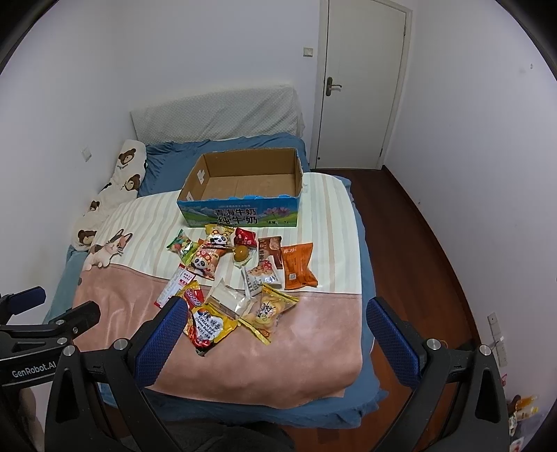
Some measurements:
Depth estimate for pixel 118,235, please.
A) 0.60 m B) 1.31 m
A
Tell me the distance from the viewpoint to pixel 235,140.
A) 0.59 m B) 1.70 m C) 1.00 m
B
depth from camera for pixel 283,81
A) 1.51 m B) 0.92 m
A
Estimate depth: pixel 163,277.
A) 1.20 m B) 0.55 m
B
